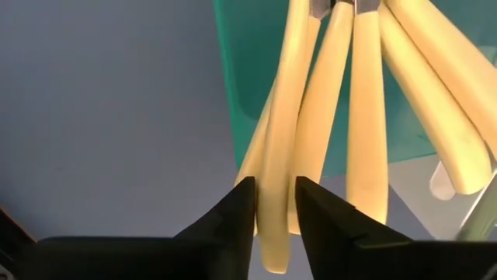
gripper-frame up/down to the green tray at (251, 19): 0.074 metres up.
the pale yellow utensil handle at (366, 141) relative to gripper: 0.046 metres right, 0.015 metres up, 0.017 metres forward.
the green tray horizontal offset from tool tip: 0.010 metres left.
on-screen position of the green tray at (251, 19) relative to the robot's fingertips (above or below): Above.
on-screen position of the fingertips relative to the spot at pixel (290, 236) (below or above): Above.
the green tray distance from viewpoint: 0.152 metres.
